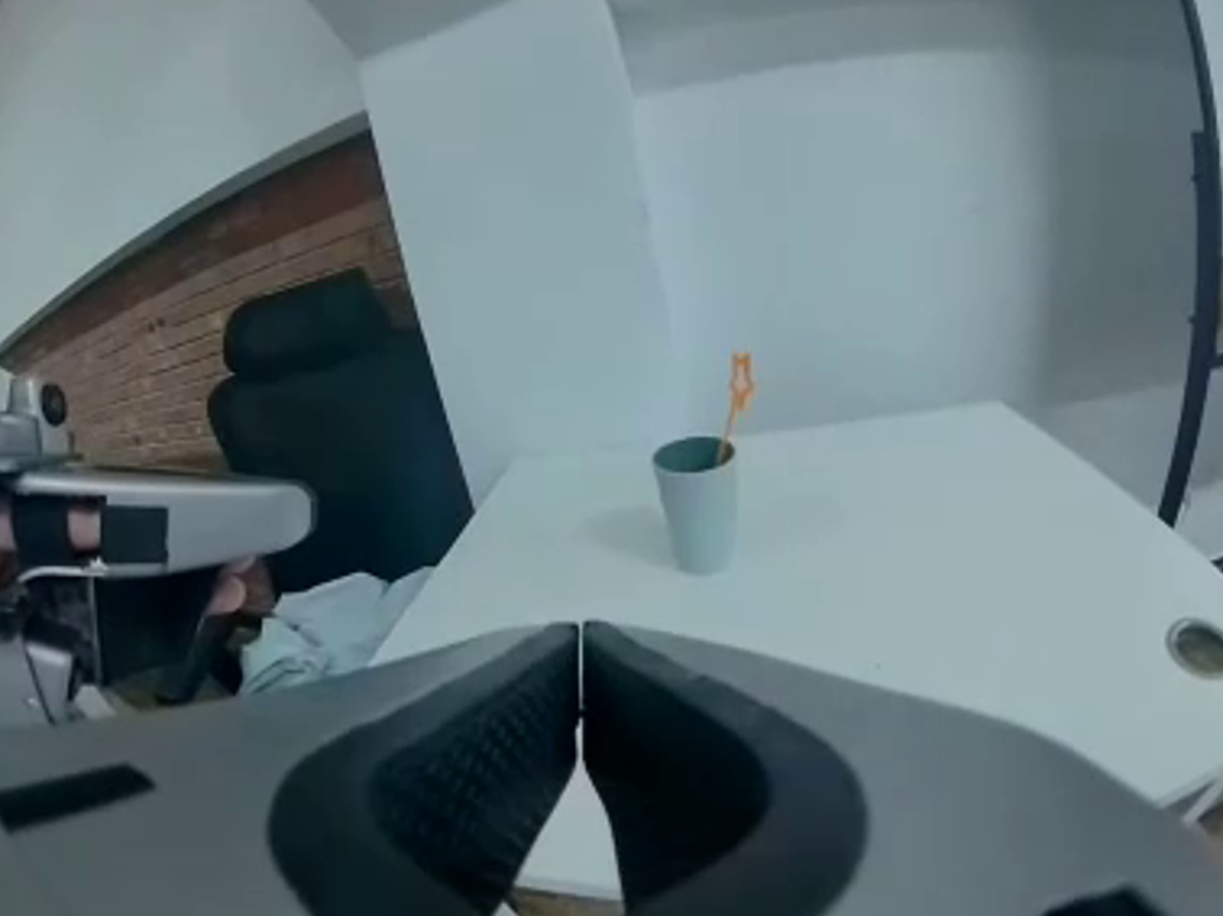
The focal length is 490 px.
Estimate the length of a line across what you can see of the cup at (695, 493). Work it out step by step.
Physical size ≈ 13.0 cm
Opposite edges: (695, 438), (695, 571)
Size in pixels = 571 - 438 = 133 px
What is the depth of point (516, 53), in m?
0.625
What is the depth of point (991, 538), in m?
0.382
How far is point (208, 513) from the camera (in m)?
0.139
